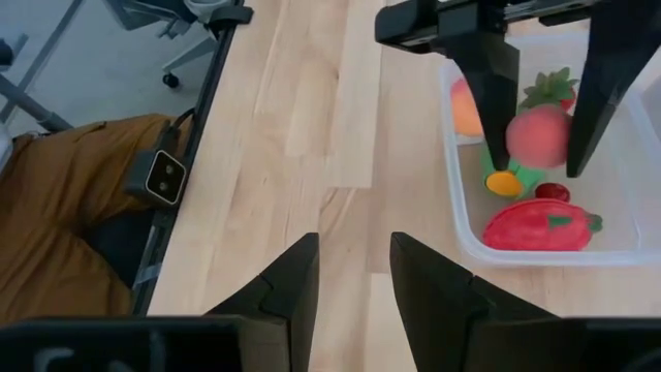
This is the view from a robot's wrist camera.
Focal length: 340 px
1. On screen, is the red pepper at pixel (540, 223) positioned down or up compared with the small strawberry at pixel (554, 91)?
down
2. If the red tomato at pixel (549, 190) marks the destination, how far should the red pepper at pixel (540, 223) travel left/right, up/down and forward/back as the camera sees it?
right by 0.027 m, up by 0.022 m, forward by 0.031 m
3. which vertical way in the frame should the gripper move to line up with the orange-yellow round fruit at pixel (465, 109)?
up
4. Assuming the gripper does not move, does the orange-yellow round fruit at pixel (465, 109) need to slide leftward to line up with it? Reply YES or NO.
YES
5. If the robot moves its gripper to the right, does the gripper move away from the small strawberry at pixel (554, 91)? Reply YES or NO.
NO
